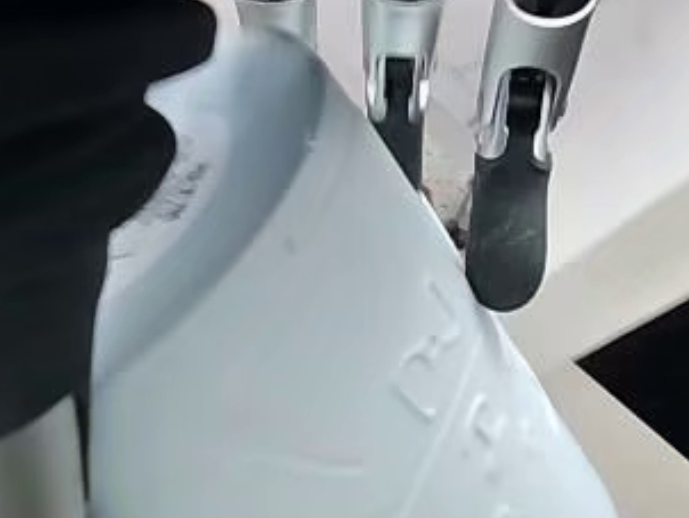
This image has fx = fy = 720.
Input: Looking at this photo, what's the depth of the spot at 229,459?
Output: 10.1 centimeters.
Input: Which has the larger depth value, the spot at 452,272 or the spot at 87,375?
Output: The spot at 452,272.
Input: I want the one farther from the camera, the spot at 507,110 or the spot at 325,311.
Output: The spot at 507,110.
